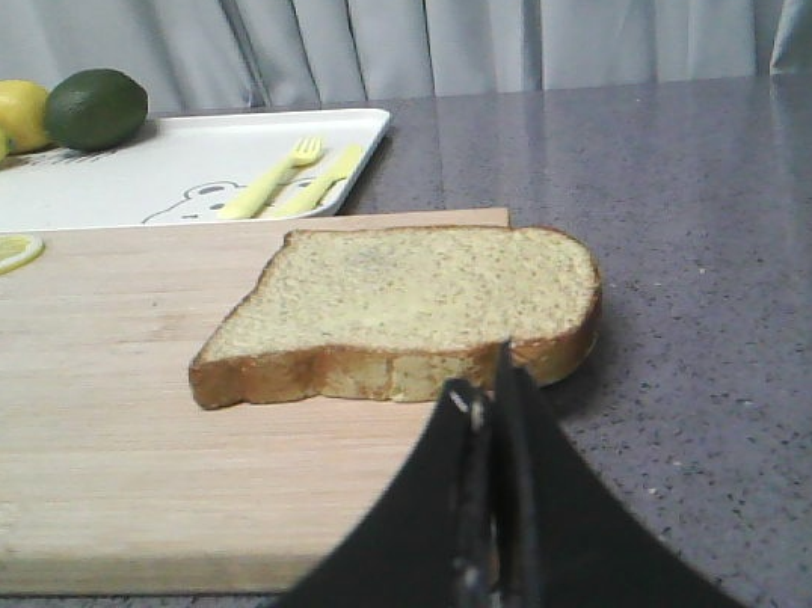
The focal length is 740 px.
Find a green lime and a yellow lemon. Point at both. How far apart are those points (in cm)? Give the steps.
Green lime: at (95, 110), depth ≈ 61.5 cm
Yellow lemon: at (21, 98), depth ≈ 62.8 cm
Offset across the image ≈ 6.9 cm
Depth offset = 62.8 − 61.5 = 1.3 cm
Distance = √(offset across the image² + depth offset²) = √(6.9² + 1.3²) = 7.0 cm
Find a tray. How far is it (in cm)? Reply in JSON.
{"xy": [186, 163], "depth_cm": 59.0}
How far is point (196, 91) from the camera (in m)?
0.784
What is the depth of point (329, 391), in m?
0.261
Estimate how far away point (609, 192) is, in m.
0.473
